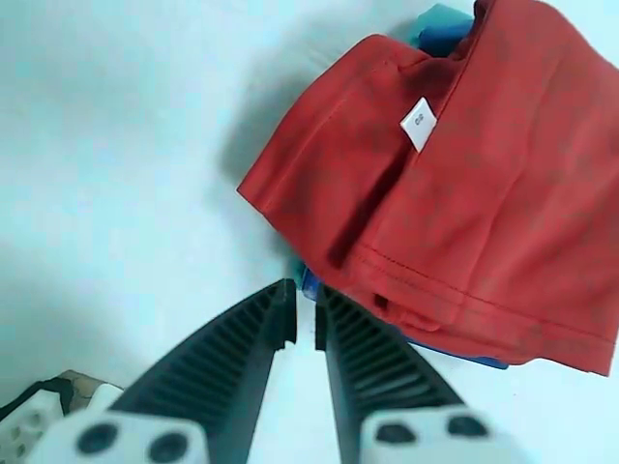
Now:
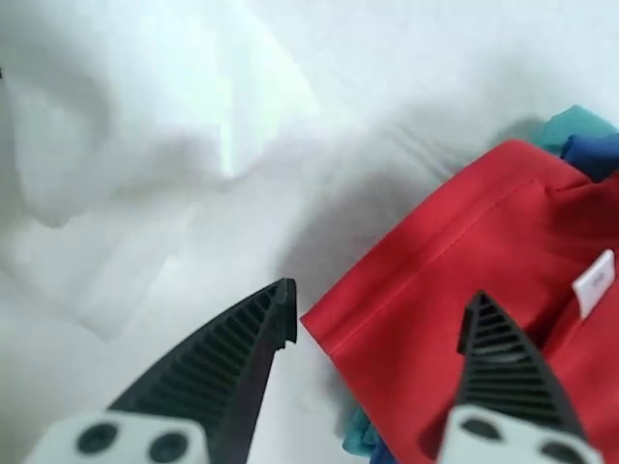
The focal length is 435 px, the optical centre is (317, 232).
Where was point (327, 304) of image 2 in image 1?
[253, 175]
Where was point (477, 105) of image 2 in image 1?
[363, 15]
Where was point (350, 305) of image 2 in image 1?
[269, 173]
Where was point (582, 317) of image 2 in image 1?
[418, 150]
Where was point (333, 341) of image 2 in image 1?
[262, 202]
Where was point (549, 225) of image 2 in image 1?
[401, 93]
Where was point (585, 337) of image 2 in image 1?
[423, 165]
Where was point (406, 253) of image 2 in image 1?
[300, 127]
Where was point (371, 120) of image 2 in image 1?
[278, 37]
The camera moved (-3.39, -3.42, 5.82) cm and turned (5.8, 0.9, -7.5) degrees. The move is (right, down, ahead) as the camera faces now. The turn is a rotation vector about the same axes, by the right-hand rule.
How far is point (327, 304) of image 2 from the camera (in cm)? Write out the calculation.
In image 1: (253, 175)
Lens distortion: small
With the camera's turn undone = (253, 175) rotated by (-5.8, -0.9, 7.5) degrees = (252, 211)
Disparity in y = 211 - 304 = -93 px
Pixels from centre = 211 - 232 = -21 px
Depth = (focal length * move down - pixels from centre * move ahead) / disparity = (435 * (-3.42) - (-21) * 5.82) / (-93) = (-1487.7 - (-122.22)) / (-93) = -1365.48 / (-93) = 14.7 cm
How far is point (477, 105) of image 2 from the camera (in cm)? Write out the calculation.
In image 1: (363, 15)
Lens distortion: small
With the camera's turn undone = (363, 15) rotated by (-5.8, -0.9, 7.5) degrees = (378, 75)
Disparity in x = 378 - 477 = -99 px
Pixels from centre = 378 - 317 = 61 px
Depth = (focal length * move right - pixels from centre * move ahead) / disparity = (435 * (-3.39) - 61 * 5.82) / (-99) = (-1474.65 - 355.02) / (-99) = -1829.67 / (-99) = 18.5 cm
